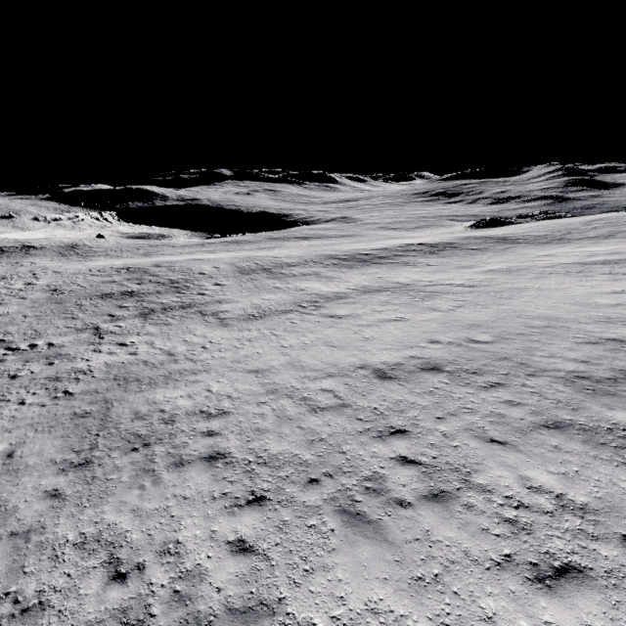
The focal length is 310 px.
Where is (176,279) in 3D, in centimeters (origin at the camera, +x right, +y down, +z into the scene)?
(-1448, -358, 3322)

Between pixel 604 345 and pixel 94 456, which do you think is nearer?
pixel 94 456

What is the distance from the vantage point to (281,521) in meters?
6.60

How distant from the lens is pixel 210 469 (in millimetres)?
8312

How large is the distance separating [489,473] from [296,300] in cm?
1887

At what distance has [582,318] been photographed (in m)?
14.7

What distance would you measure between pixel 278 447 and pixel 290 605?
152 inches

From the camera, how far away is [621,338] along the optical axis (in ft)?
40.2

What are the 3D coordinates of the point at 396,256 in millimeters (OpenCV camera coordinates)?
(10395, -6991, 38906)

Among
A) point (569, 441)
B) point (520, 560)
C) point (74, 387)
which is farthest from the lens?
point (74, 387)

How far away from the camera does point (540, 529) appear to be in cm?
576

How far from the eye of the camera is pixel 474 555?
550 cm

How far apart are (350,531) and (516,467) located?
410cm

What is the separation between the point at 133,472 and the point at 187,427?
1965mm

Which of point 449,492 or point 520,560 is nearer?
point 520,560

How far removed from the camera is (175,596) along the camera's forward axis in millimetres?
5496

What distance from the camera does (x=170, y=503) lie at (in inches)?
293

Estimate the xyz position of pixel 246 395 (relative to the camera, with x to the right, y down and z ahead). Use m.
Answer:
(-2.49, 3.11, 11.79)

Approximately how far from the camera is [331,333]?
56.2 feet

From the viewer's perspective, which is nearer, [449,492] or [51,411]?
[449,492]

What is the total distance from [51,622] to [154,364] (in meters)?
11.4

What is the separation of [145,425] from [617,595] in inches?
472

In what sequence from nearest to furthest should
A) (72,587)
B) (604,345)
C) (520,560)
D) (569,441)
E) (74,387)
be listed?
(520,560) → (72,587) → (569,441) → (604,345) → (74,387)
